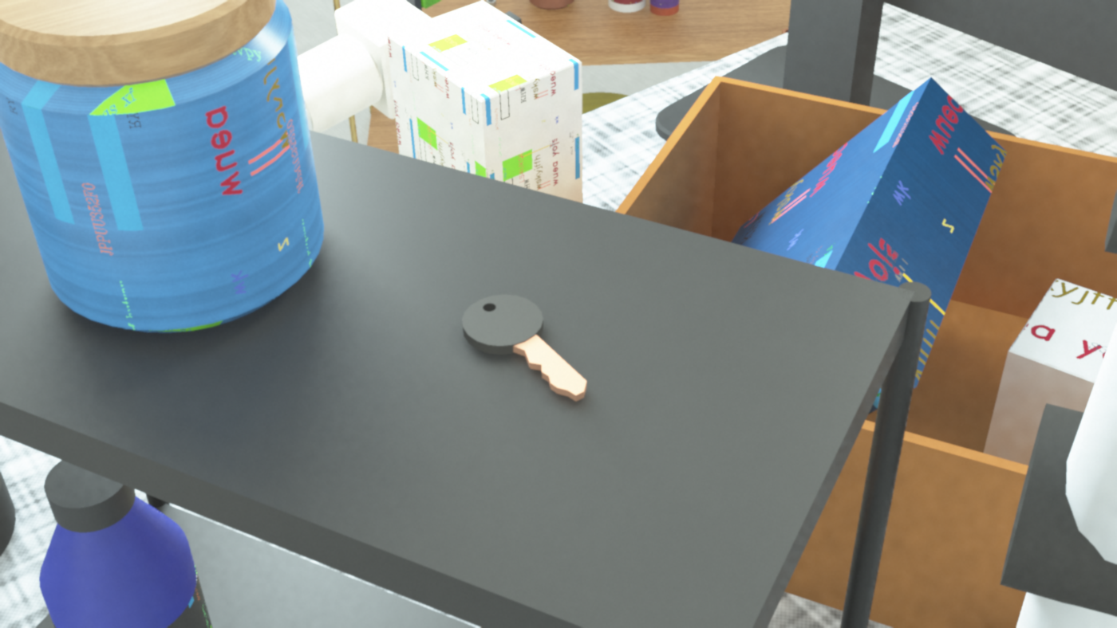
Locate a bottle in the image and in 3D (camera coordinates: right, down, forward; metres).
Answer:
(116, 559), at (-0.163, 0.091, 0.516)

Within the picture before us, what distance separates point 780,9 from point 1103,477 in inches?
85.18

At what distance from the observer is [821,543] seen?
2.132 ft

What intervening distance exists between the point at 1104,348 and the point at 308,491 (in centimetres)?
46.5

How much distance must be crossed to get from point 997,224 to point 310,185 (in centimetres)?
50.2

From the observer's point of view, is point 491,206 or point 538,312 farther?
point 491,206

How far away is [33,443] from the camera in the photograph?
1.315ft

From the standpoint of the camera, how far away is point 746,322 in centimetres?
41.6

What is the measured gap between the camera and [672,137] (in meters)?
0.779

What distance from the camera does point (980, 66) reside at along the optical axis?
107.3cm

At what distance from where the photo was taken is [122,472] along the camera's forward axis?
387mm

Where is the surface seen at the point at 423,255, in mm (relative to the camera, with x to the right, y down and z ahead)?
(-43, -19, 445)

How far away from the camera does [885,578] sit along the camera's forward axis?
0.646m

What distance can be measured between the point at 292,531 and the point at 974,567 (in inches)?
14.27

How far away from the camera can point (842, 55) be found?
2.991 feet

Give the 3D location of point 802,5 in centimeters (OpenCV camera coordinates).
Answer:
(16.0, -20.3, 91.7)

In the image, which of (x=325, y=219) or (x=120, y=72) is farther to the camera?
(x=325, y=219)
